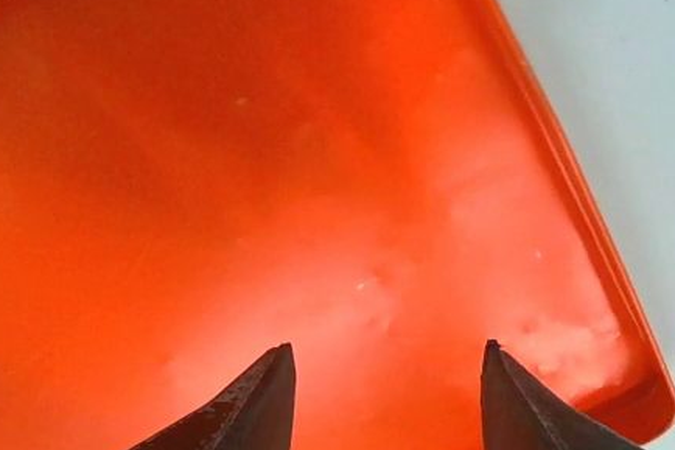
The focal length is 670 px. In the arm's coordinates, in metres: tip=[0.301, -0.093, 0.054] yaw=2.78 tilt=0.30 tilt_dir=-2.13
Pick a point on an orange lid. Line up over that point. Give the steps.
Orange lid: at (118, 179)
Going straight down, the gripper lands at: (378, 262)
Error right in the picture ≈ -0.064 m
Error up in the picture ≈ 0.027 m
Picture right, in the arm's axes = (cos(yaw), sin(yaw)) = (cos(2.78), sin(2.78)) = (-0.935, 0.354)
Picture up, in the arm's axes = (-sin(yaw), cos(yaw)) = (-0.354, -0.935)
Move = error right × picture right + error up × picture up = -0.064 × (-0.935, 0.354) + 0.027 × (-0.354, -0.935) = (0.050, -0.048) m
New position = tip + move = (0.301, -0.093) + (0.050, -0.048) = (0.351, -0.141) m
Distance to move = √(0.050² + (-0.048)²) = 0.069 m
Lined up already (within 0.02 m)? 0.069 ≥ 0.02, so no
